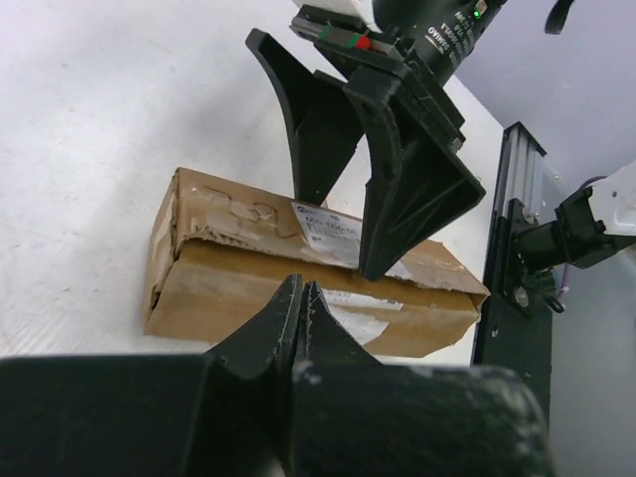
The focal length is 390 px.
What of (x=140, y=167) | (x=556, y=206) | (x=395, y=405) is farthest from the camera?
(x=556, y=206)

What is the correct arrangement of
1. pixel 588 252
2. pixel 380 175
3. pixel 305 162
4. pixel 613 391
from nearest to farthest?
pixel 380 175 → pixel 305 162 → pixel 588 252 → pixel 613 391

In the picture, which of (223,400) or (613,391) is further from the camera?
(613,391)

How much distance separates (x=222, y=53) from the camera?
392mm

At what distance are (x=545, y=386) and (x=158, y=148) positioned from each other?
53.8cm

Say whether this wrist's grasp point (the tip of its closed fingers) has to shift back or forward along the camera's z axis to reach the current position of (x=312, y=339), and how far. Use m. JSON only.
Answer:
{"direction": "back", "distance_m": 0.063}

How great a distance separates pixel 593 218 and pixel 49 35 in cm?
59.7

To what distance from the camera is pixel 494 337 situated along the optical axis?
48.3 cm

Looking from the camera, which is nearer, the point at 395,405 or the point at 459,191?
the point at 395,405

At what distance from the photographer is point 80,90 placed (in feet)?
0.976

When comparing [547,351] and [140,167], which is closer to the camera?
[140,167]

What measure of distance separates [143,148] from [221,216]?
0.152 m

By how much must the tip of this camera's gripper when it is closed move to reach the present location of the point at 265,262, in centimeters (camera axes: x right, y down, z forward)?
(-2.1, -0.7, 5.4)

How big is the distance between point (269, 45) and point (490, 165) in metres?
0.531

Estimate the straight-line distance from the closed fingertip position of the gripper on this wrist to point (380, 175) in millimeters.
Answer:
63

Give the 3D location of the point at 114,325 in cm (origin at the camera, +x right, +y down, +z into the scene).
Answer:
(-13.3, 5.5, 25.7)

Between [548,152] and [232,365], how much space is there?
869 millimetres

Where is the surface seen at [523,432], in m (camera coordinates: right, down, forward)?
(0.016, 0.015, 0.030)

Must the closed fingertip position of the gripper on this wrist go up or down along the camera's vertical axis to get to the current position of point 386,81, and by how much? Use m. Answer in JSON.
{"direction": "up", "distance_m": 0.075}

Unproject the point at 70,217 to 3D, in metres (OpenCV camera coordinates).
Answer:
(-0.168, -0.018, 0.264)

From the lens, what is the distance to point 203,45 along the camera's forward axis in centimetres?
38.1

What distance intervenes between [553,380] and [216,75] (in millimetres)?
564

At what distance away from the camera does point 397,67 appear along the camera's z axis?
13.8 cm

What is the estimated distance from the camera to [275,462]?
0.075 metres

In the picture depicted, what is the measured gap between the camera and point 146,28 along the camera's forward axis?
1.149 feet

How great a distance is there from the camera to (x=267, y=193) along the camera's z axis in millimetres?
248

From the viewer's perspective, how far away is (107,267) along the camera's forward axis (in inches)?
10.48
